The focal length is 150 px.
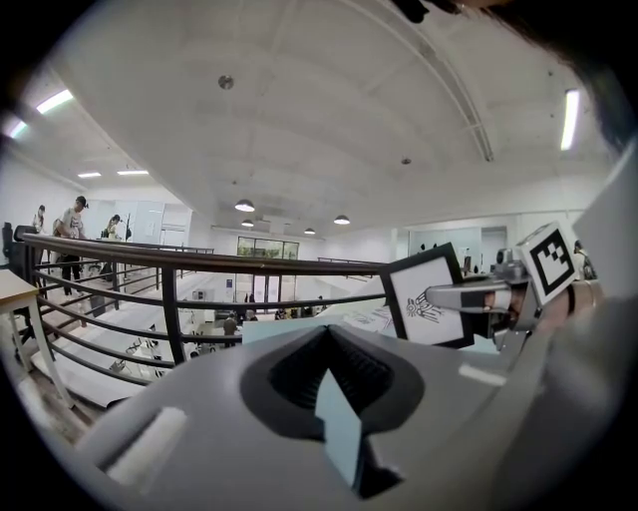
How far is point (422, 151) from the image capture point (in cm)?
231.5

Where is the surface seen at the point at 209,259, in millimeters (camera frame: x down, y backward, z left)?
(32, -533, 458)

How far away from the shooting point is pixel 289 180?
3842 mm

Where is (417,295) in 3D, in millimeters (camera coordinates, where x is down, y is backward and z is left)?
(60, -180, -132)

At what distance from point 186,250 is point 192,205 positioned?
4.105 ft

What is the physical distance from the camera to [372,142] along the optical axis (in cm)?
246.1

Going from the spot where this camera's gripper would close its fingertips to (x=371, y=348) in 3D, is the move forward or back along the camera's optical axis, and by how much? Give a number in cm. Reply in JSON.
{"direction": "back", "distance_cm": 4.2}

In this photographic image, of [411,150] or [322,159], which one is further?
[322,159]

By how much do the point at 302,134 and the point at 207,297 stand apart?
617.3 centimetres

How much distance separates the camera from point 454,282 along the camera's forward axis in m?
0.15

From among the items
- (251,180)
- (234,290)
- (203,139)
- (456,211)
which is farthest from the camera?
(234,290)

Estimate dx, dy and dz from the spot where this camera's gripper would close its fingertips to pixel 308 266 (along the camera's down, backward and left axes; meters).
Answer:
(0.021, -0.635, 0.071)

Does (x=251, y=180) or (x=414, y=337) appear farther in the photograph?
(x=251, y=180)

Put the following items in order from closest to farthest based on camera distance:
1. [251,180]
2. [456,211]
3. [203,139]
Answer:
[203,139] → [456,211] → [251,180]

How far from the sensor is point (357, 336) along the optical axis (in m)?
0.09

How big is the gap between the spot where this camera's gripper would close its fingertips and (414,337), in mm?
153

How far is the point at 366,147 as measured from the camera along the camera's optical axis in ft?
8.60

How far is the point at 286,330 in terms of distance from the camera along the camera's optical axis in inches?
19.78

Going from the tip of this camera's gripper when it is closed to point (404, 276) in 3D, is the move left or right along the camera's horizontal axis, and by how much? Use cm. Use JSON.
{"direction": "right", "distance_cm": 11.0}

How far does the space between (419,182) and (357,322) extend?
3999mm

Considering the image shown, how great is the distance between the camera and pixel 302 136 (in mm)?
2482

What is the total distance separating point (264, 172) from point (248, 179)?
0.57 meters

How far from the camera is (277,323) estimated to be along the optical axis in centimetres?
54.7

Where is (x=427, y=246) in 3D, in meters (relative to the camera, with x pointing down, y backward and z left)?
(-0.206, -4.364, -3.529)

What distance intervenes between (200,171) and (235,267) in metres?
3.92

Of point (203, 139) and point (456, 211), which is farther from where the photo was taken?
point (456, 211)

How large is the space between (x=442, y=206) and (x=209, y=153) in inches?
209.27
